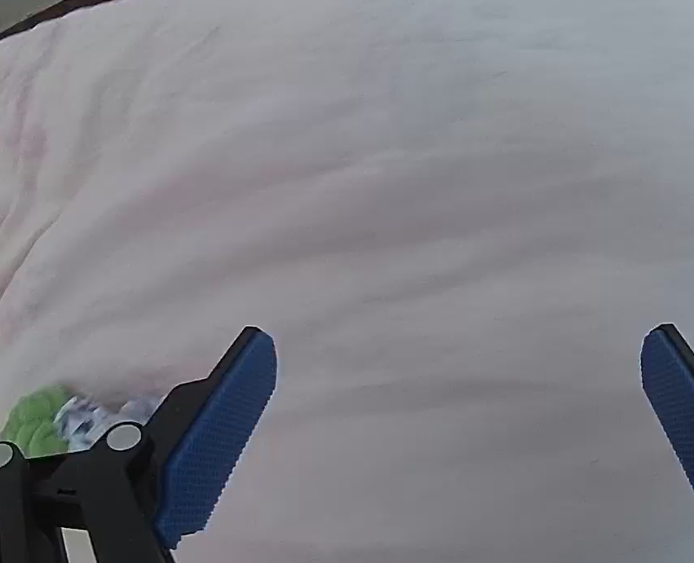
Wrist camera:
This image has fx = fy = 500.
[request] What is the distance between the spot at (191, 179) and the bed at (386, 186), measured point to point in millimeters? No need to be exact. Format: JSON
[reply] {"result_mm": 91}
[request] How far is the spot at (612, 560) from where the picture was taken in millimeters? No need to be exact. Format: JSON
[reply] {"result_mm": 131}
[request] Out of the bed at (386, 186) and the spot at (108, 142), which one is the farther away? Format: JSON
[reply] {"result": "spot at (108, 142)"}
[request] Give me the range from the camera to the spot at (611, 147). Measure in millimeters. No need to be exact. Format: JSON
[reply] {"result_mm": 144}
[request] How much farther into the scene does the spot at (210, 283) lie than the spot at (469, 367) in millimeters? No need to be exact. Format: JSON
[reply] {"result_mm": 45}
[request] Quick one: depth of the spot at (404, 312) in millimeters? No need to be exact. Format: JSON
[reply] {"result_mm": 169}
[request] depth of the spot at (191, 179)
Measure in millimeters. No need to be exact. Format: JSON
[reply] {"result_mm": 213}
